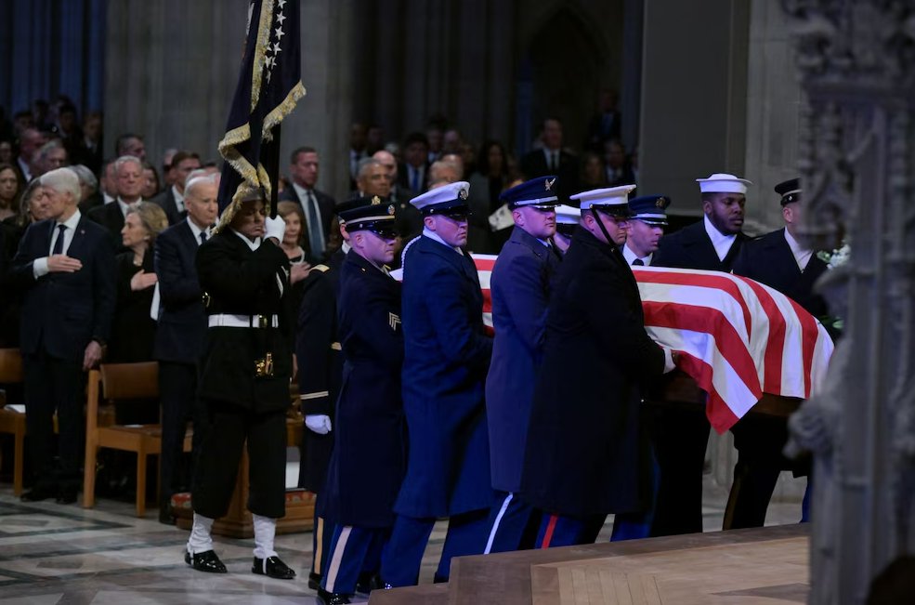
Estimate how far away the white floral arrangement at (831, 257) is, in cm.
1438.3
